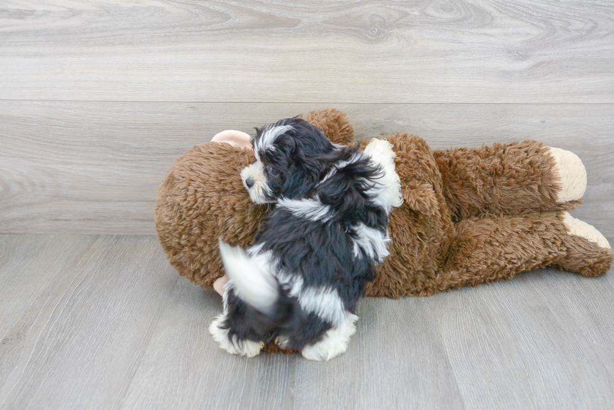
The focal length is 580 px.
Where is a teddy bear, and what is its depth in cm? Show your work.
Position in the image: (428, 225)
Edge pixels: (158, 203), (606, 240)
Apparent span = sqrt((606 - 158)^2 + (240 - 203)^2) = 450 px
True span ≈ 57.8 cm
Depth = focal length * true span / apparent span = 580 * 57.8 / 450 = 74.5 cm
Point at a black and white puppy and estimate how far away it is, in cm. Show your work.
Position in the image: (307, 241)
Edge pixels: (258, 352), (339, 146)
Apparent span = sqrt((339 - 258)^2 + (352 - 146)^2) = 221 px
True span ≈ 23.9 cm
Depth = focal length * true span / apparent span = 580 * 23.9 / 221 = 62.7 cm
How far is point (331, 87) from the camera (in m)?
0.798
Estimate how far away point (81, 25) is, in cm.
78.8
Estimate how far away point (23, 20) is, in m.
0.791
